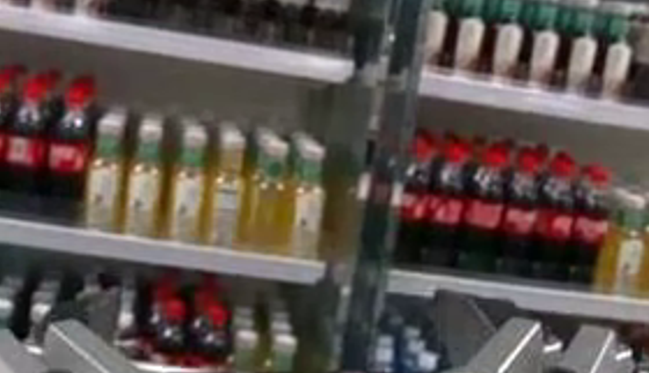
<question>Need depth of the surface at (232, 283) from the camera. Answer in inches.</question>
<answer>61.0</answer>
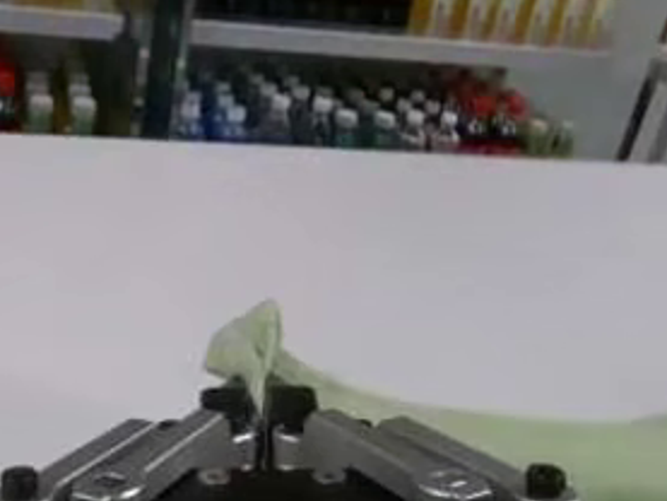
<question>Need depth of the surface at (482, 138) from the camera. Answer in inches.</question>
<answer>62.3</answer>
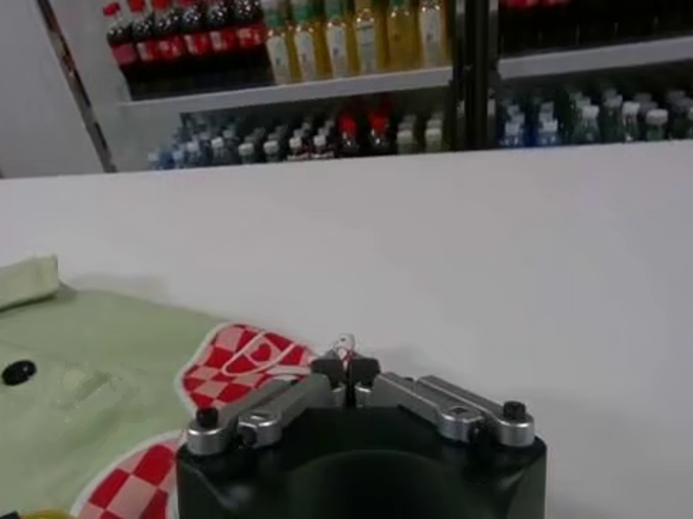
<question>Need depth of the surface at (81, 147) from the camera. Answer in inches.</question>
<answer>83.3</answer>
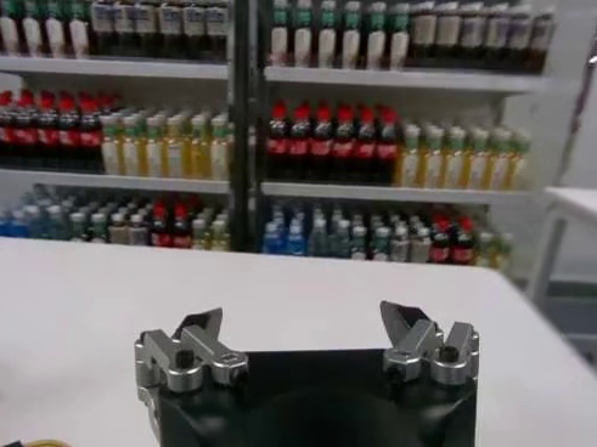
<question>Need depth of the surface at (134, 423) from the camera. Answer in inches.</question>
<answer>12.7</answer>
